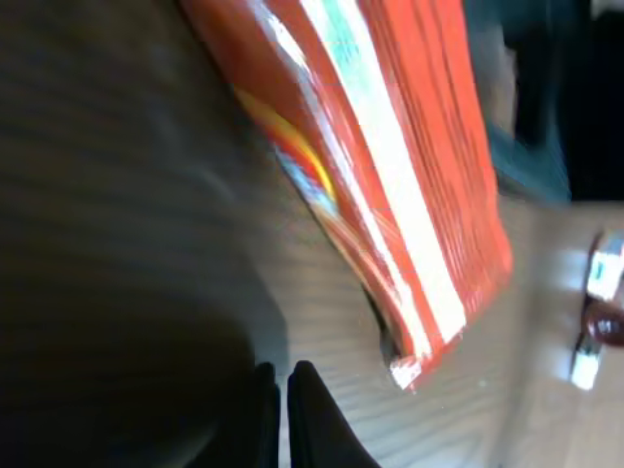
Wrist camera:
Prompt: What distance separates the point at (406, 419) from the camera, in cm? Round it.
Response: ~18 cm

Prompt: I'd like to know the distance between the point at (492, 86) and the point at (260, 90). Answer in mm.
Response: ~144 mm

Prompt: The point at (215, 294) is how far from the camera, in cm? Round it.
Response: ~8 cm

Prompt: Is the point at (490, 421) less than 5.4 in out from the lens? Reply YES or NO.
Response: NO

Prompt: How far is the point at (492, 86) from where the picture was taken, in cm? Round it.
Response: ~18 cm

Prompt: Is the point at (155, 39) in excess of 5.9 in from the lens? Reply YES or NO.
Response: NO

